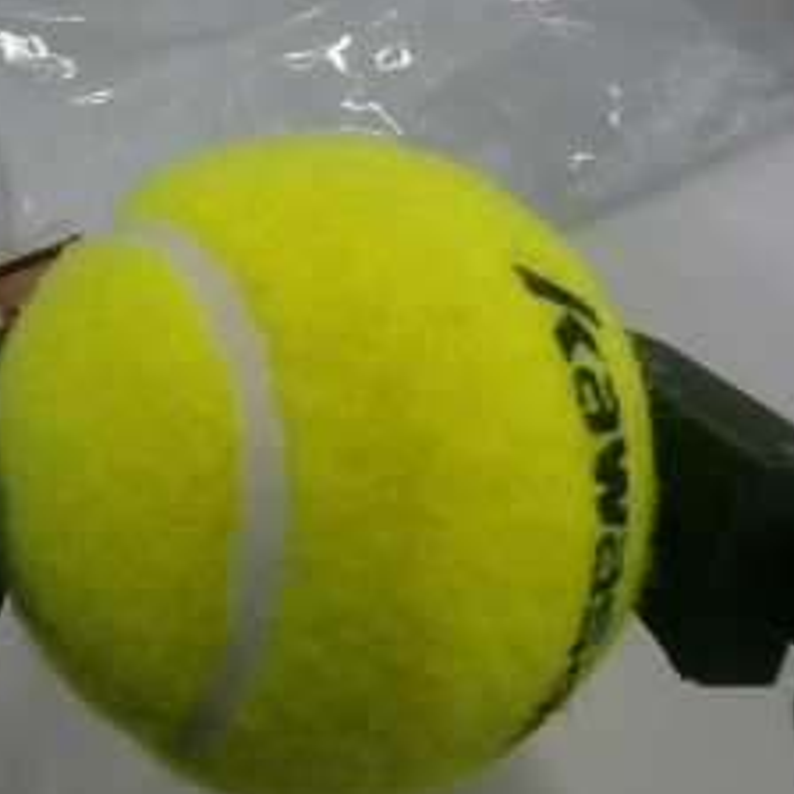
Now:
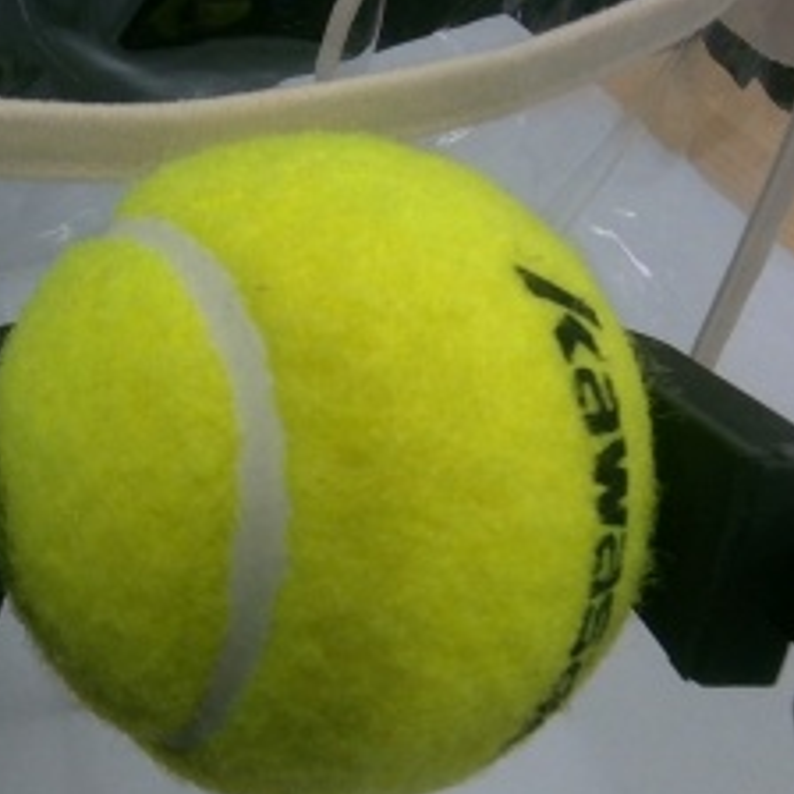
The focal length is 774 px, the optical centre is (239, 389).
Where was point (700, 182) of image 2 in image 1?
out of view
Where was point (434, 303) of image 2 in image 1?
moved
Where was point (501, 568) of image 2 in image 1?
moved
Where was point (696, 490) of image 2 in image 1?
on the gripper
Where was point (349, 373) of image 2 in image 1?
moved
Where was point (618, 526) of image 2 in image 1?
on the gripper
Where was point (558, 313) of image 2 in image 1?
on the gripper
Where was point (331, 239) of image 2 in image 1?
moved
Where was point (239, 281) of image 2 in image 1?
moved
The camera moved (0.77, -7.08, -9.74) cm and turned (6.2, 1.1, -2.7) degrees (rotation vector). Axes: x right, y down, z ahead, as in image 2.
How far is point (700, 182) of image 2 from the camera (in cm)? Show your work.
Same point in image 1: out of view, so can't triangulate
Estimated depth ≈ 37.9 cm
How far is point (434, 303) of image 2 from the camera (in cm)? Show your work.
Same point in image 1: it moved, so can't triangulate
Estimated depth ≈ 5.0 cm
